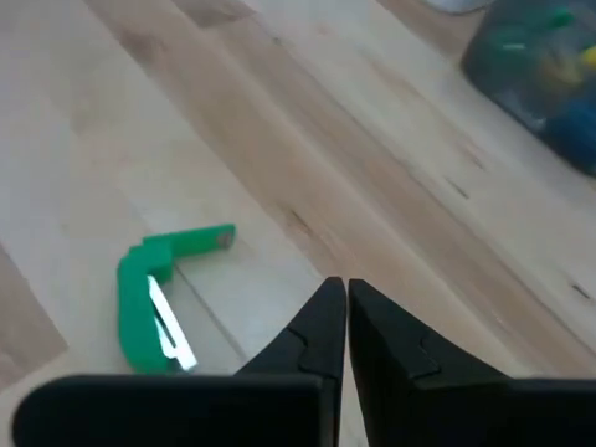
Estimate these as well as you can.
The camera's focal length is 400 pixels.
range to the green stapler remover located at x=159, y=294: 13.4 cm
range offset the surface at x=417, y=188 behind the surface at x=289, y=396: 16.8 cm
the surface at x=83, y=334 depth value: 13.6 cm
the surface at x=30, y=62 observed depth: 18.7 cm
